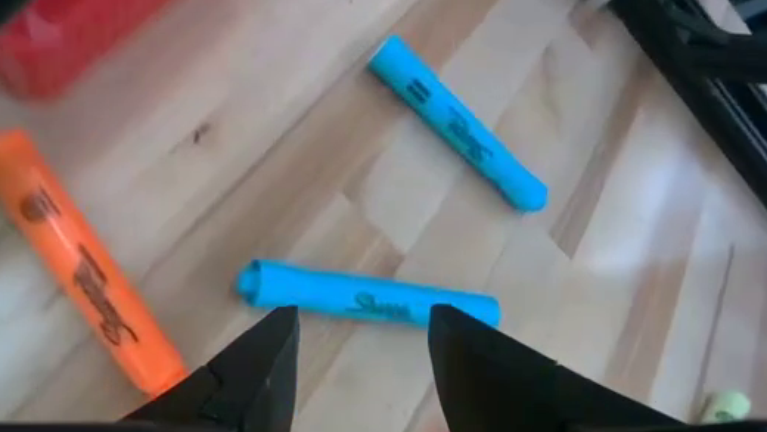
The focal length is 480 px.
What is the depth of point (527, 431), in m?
0.067
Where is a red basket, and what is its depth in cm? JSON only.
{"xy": [96, 19], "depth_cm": 16.4}
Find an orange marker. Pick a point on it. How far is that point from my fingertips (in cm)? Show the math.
Where the fingertips would meet: at (368, 330), depth ≈ 11.0 cm
Orange marker: at (18, 176), depth ≈ 14.5 cm
Ahead = object depth - fingertip depth = 14.5 - 11.0 = 3.5 cm
Right of the fingertips ≈ -10.4 cm
Down from the fingertips ≈ -4.1 cm
Distance = √(ahead² + right² + down²) = √(3.5² + (-10.4)² + (-4.1)²) = 11.7 cm
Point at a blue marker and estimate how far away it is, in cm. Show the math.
Location: (398, 67)
Edges: (380, 49), (540, 209)
Size in pixels = √((540 - 380)² + (209 - 49)²) = 226 px
Real size ≈ 11.9 cm
Distance from the camera = focal length · real size / size in pixels = 480 · 11.9 / 226 = 25.3 cm
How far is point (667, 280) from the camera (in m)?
0.313
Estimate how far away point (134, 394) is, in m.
0.161
